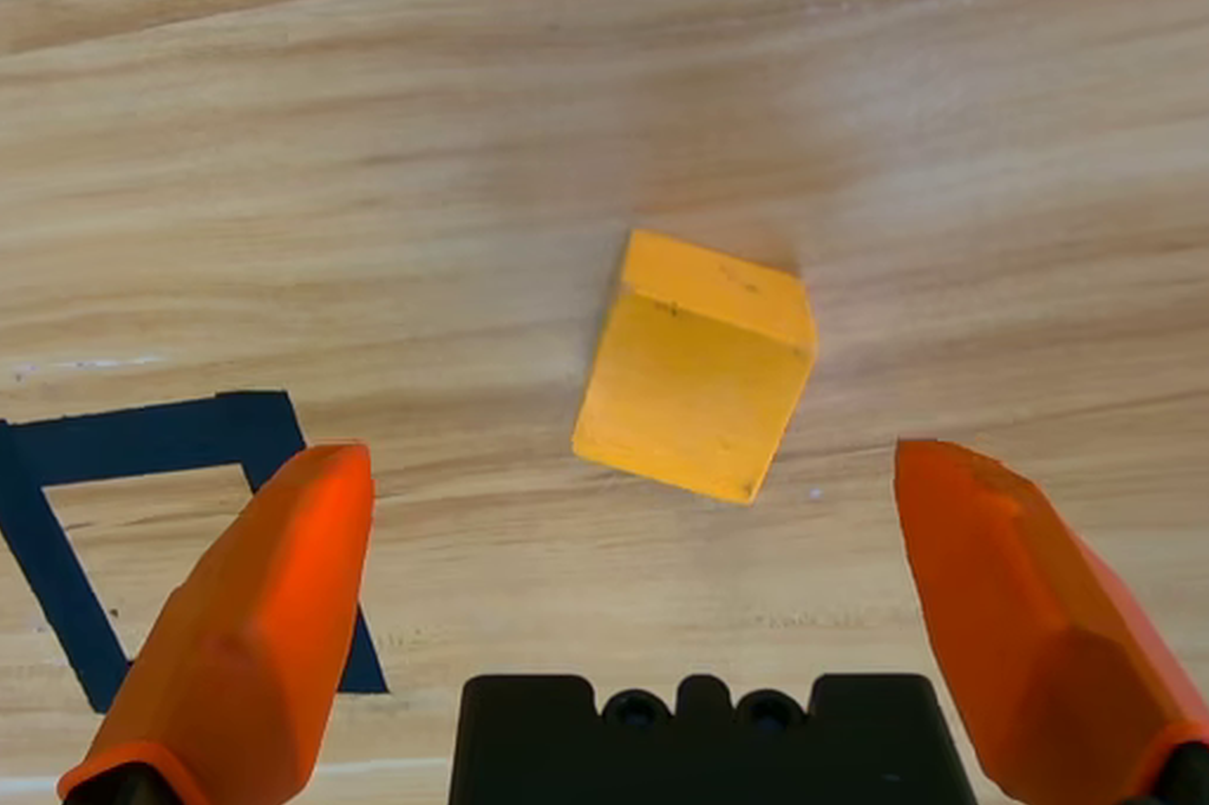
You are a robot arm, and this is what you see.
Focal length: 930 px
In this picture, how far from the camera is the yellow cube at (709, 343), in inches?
7.0

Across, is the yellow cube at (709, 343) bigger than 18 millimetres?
Yep

